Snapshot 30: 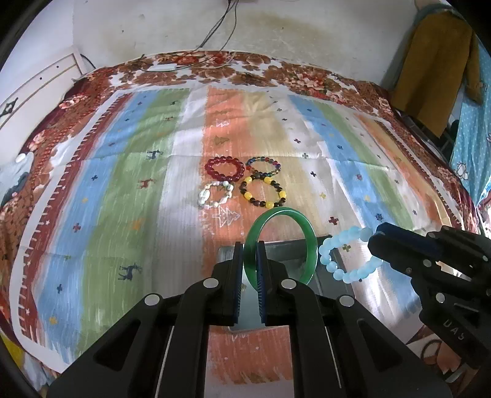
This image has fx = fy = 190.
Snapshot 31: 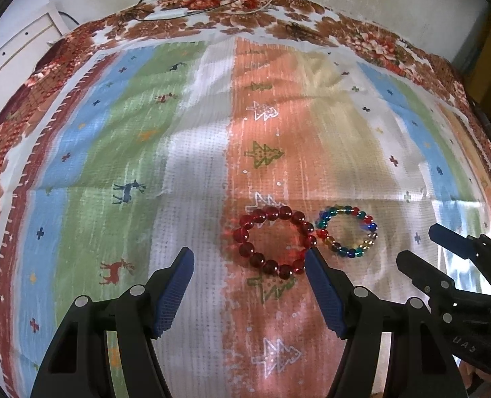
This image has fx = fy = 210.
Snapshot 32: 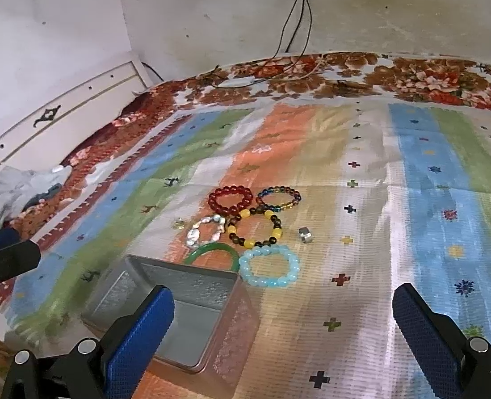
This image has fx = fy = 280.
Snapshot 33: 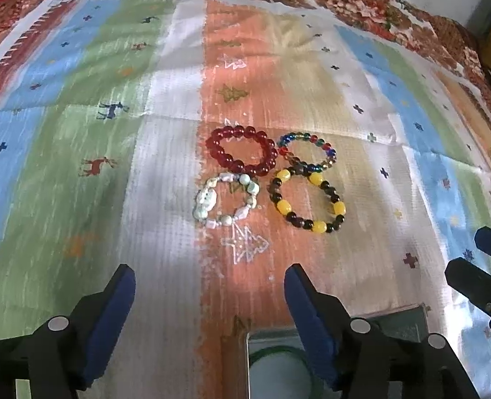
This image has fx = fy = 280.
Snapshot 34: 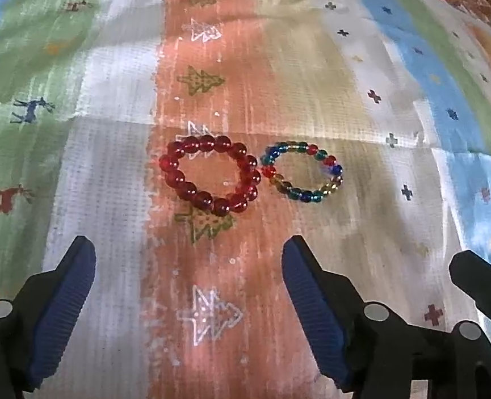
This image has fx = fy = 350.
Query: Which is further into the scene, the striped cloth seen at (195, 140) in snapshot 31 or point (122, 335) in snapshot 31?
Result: Comparing point (122, 335) in snapshot 31 and the striped cloth seen at (195, 140) in snapshot 31, the more distant object is the striped cloth seen at (195, 140) in snapshot 31.
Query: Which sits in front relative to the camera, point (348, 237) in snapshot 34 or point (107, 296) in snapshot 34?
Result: Of point (348, 237) in snapshot 34 and point (107, 296) in snapshot 34, the camera is closer to point (107, 296) in snapshot 34.
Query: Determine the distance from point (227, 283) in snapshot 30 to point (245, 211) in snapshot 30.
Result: Point (227, 283) in snapshot 30 and point (245, 211) in snapshot 30 sit about 22.0 centimetres from each other.
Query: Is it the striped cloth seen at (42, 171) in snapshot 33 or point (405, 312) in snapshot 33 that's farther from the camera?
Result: Between the striped cloth seen at (42, 171) in snapshot 33 and point (405, 312) in snapshot 33, the object deeper in the scene is the striped cloth seen at (42, 171) in snapshot 33.
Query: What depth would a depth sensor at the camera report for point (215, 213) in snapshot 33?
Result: The distance from the camera to point (215, 213) in snapshot 33 comes out to 24.8 centimetres.
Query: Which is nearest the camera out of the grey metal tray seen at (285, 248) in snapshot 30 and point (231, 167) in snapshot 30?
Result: Depth-wise, of the grey metal tray seen at (285, 248) in snapshot 30 and point (231, 167) in snapshot 30, the nearer is the grey metal tray seen at (285, 248) in snapshot 30.
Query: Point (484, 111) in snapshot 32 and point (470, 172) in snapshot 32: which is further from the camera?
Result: Of point (484, 111) in snapshot 32 and point (470, 172) in snapshot 32, the camera is farther from point (484, 111) in snapshot 32.
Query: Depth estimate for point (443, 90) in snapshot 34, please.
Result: Point (443, 90) in snapshot 34 sits 41.0 centimetres from the camera.
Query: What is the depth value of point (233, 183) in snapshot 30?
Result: The depth of point (233, 183) in snapshot 30 is 33.3 centimetres.
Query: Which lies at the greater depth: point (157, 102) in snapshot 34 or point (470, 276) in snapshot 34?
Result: Comparing how far point (157, 102) in snapshot 34 and point (470, 276) in snapshot 34 are from the camera, the farther is point (157, 102) in snapshot 34.
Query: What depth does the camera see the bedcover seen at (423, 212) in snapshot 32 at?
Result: Looking through the camera, the bedcover seen at (423, 212) in snapshot 32 is about 30.2 centimetres away.
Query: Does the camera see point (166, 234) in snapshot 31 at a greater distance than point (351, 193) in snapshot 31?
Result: No.
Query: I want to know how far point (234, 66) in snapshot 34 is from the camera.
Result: Seen from the camera, point (234, 66) in snapshot 34 lies at a depth of 31.9 centimetres.
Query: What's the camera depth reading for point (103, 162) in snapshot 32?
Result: Point (103, 162) in snapshot 32 is at a depth of 73.6 centimetres.
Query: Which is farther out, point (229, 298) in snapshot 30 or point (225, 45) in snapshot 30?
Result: Of point (229, 298) in snapshot 30 and point (225, 45) in snapshot 30, the camera is farther from point (225, 45) in snapshot 30.
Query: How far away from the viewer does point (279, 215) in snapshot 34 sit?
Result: Point (279, 215) in snapshot 34 sits 25.9 centimetres from the camera.
